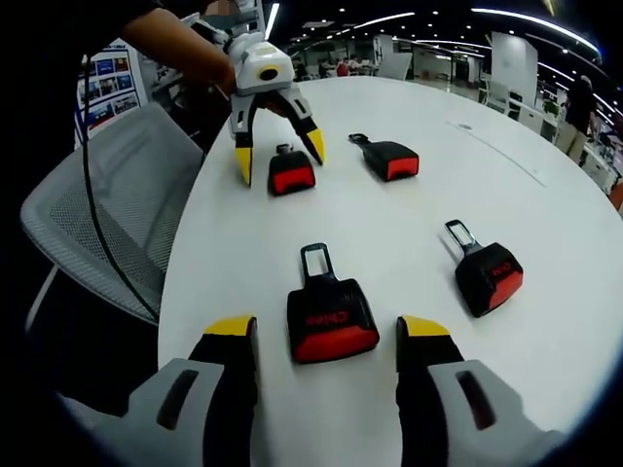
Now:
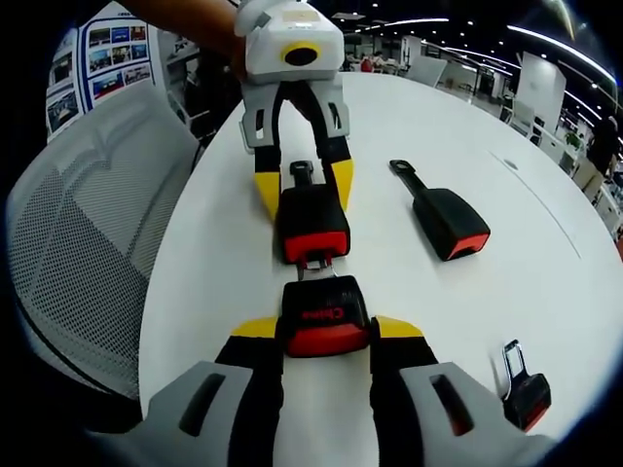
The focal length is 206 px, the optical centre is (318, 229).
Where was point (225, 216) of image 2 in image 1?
[232, 184]
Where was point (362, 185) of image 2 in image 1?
[327, 153]
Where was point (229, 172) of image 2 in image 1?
[230, 162]
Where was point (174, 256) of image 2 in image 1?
[196, 212]
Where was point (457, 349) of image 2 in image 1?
[403, 230]
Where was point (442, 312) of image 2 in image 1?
[386, 209]
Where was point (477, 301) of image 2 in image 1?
[418, 202]
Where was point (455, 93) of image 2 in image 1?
[432, 85]
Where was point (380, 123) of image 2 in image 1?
[345, 115]
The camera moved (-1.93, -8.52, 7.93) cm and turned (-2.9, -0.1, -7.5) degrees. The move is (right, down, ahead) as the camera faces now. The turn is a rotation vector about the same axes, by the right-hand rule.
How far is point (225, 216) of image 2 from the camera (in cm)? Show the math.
Same point in image 1: (232, 184)
Lens distortion: too large to triangulate
Depth by eye ≈ 20.6 cm
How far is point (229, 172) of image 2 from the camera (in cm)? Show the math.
Same point in image 1: (230, 162)
Lens distortion: too large to triangulate
Depth by eye ≈ 26.8 cm
